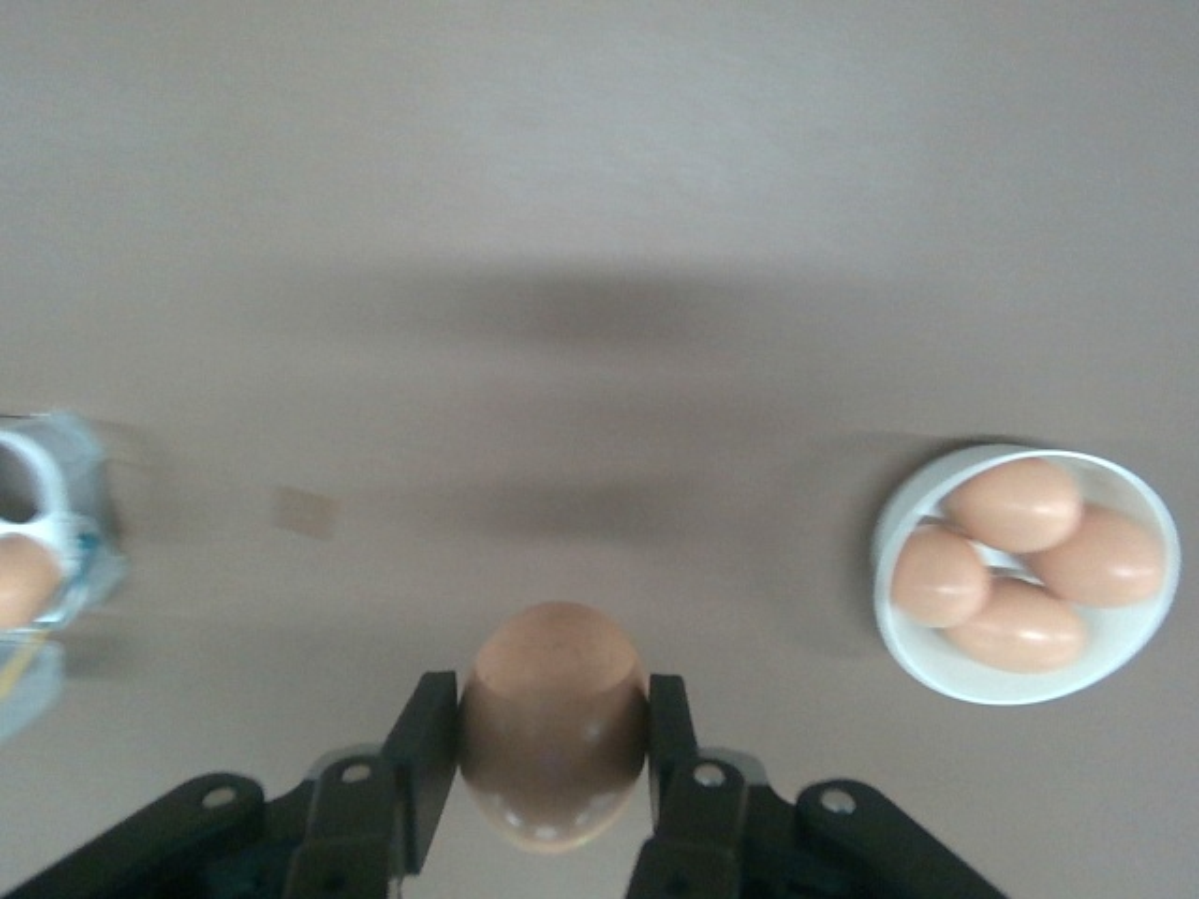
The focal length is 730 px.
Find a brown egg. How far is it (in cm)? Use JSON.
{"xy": [557, 759], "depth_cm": 13.9}
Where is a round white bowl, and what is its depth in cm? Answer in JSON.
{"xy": [913, 647], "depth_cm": 31.9}
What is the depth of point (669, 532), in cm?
34.9
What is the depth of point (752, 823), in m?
0.111
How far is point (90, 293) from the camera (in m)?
0.324
